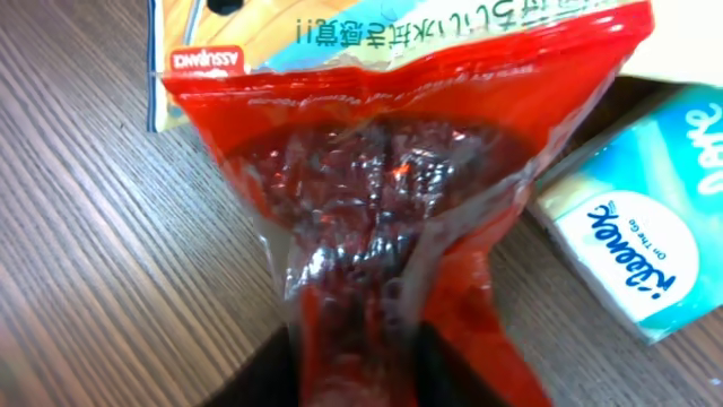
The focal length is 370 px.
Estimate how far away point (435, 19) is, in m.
0.10
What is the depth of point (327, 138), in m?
0.07
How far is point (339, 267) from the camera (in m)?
0.07
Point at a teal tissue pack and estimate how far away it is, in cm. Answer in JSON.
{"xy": [628, 208], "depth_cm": 9.8}
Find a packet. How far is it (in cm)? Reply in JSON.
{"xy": [382, 148], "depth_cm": 6.9}
